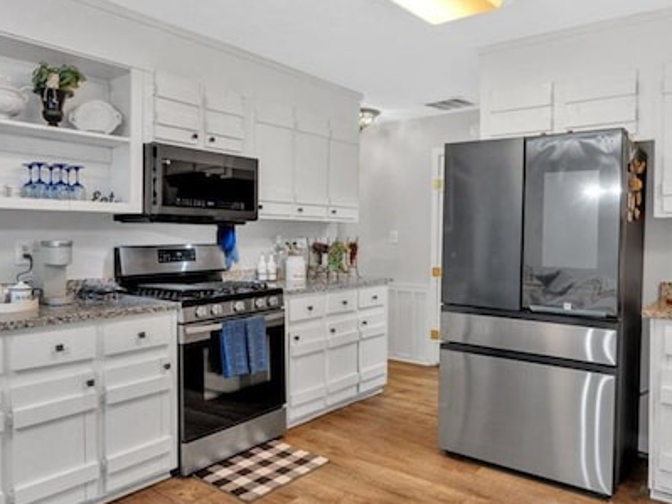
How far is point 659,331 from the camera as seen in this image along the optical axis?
2817 mm

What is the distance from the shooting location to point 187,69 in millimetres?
3475

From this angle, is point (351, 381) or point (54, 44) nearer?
point (54, 44)

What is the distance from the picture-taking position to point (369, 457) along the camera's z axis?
3.34 m

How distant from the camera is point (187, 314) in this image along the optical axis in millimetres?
2972

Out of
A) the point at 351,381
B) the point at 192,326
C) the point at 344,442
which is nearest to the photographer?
the point at 192,326

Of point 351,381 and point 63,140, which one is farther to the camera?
point 351,381

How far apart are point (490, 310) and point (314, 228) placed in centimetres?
208

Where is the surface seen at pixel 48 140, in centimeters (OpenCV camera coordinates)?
(-156, -60, 303)

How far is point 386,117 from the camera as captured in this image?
5.75 meters

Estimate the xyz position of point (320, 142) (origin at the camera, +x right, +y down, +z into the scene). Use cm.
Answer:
(-12, -87, 446)

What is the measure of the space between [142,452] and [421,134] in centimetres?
405

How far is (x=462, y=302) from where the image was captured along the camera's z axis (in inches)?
128

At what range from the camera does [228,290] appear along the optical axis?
326cm

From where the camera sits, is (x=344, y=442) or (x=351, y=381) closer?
(x=344, y=442)

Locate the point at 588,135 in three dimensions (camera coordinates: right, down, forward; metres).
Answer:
(1.27, -0.59, 2.85)

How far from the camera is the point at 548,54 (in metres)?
3.56

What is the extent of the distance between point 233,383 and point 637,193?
2.47 m

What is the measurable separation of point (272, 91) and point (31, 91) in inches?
65.5

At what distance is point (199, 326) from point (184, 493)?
833mm

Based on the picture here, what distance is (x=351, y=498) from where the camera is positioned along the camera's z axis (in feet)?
9.30

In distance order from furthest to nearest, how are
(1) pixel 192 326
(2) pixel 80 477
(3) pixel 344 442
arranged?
(3) pixel 344 442 → (1) pixel 192 326 → (2) pixel 80 477

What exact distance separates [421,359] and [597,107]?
305cm
